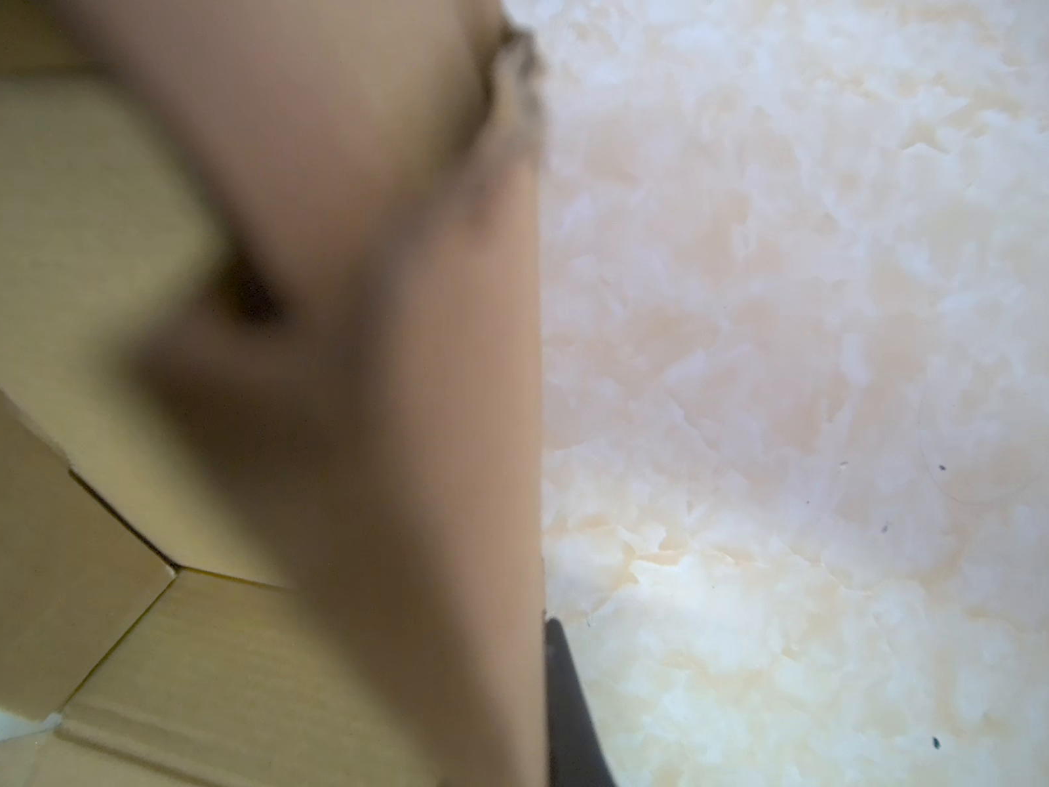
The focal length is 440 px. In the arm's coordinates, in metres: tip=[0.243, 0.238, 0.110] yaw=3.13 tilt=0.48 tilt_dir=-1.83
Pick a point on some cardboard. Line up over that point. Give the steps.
Cardboard: at (14, 566)
Spot straight below the gripper: (496, 515)
Offset right in the picture ≈ -0.134 m
Offset up in the picture ≈ 0.006 m (measured in the arm's xy plane; from this camera angle, the point appears below the landing spot)
Picture right, in the arm's axes = (cos(yaw), sin(yaw)) = (cos(3.13), sin(3.13)) = (-1.000, 0.012)
Picture up, in the arm's axes = (-sin(yaw), cos(yaw)) = (-0.012, -1.000)
Move = offset right * picture right + offset up * picture up = -0.134 * (-1.000, 0.012) + 0.006 * (-0.012, -1.000) = (0.134, -0.008) m
New position = tip + move = (0.243, 0.238) + (0.134, -0.008) = (0.377, 0.230) m
Distance to move = sqrt(0.134^2 + (-0.008)^2) = 0.134 m
Already lined up (within 0.02 m)? 0.134 >= 0.02, so no
